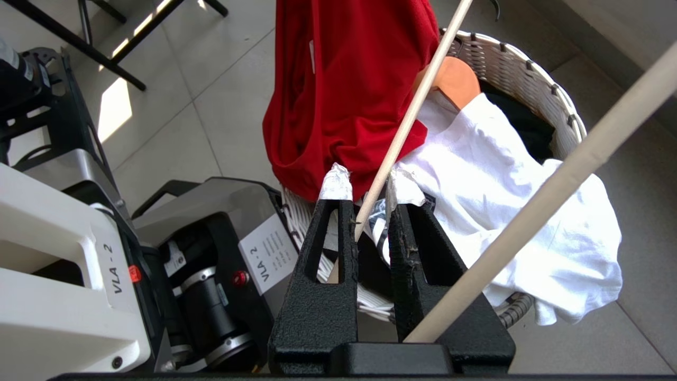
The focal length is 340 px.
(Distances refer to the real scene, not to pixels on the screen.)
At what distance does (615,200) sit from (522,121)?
35.4cm

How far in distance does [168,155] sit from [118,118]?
1.142 feet

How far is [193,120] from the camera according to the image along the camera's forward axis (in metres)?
1.106

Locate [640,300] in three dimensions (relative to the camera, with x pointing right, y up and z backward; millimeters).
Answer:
(505, -184, -573)

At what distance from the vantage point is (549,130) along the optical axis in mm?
406

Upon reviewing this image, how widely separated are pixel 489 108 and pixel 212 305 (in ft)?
1.893

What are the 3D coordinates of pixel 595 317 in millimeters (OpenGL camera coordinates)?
(444, -220, -592)

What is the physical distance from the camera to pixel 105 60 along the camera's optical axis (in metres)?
1.113

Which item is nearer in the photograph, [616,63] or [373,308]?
[373,308]

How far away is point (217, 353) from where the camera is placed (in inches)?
24.22

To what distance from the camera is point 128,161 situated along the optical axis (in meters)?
1.203

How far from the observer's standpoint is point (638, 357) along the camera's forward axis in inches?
22.04

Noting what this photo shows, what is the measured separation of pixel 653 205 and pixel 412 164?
0.500 m

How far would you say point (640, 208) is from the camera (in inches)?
23.52

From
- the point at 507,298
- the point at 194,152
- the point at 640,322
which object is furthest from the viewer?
the point at 194,152

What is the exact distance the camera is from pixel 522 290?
308mm

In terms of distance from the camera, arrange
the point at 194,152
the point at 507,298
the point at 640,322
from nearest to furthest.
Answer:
1. the point at 507,298
2. the point at 640,322
3. the point at 194,152

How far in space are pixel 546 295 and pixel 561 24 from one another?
0.630 meters

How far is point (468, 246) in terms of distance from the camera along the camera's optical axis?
352 mm

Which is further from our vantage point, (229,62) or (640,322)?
(229,62)

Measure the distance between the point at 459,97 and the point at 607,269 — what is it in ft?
0.744

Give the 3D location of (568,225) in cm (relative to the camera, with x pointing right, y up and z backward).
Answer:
(21.0, -3.1, -31.3)

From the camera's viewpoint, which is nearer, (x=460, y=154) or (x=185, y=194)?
(x=460, y=154)
